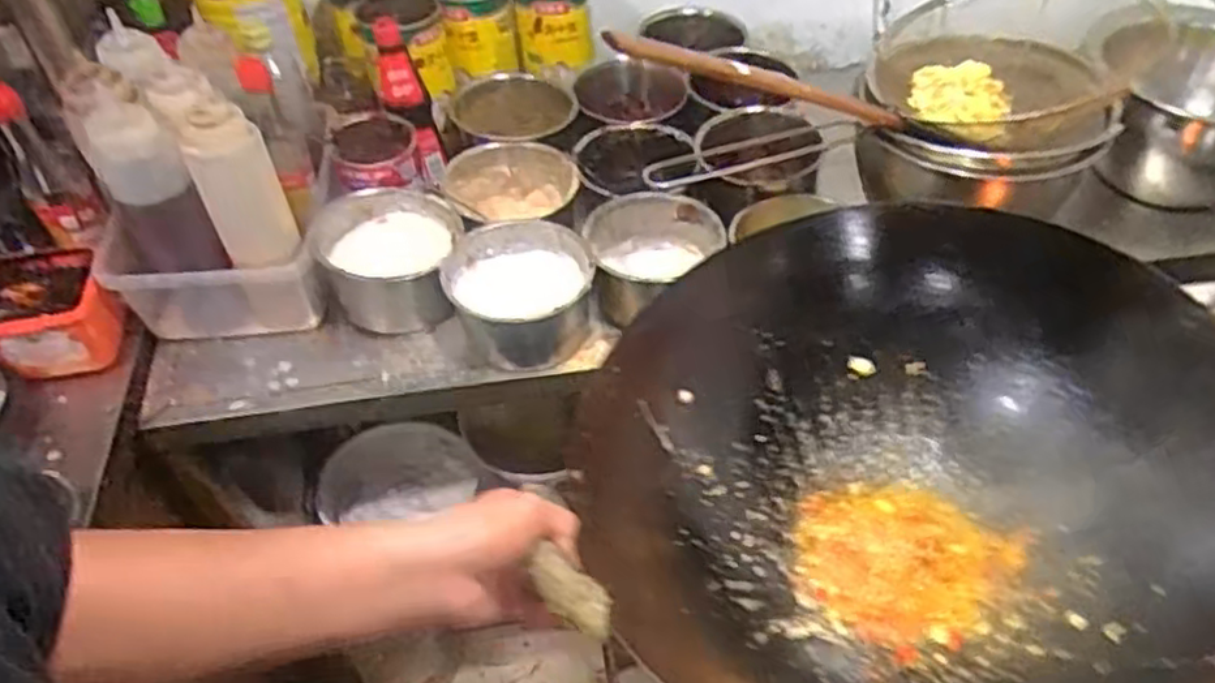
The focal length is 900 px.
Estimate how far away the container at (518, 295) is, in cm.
97.8
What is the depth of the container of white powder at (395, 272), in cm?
99.4
